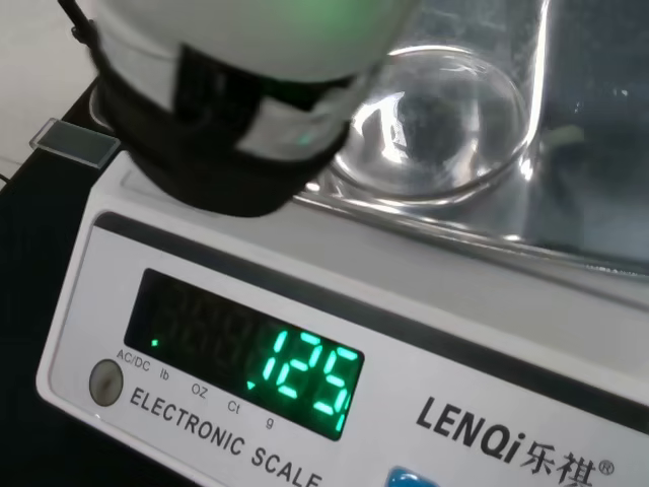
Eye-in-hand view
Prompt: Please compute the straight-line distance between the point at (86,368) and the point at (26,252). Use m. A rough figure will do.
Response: ~0.09 metres

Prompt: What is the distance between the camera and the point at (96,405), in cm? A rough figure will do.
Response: ~19 centimetres

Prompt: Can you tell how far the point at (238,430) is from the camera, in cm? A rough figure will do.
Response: ~17 centimetres

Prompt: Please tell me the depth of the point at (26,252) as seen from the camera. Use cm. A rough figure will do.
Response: ~26 centimetres

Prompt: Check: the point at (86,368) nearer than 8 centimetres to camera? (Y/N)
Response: N

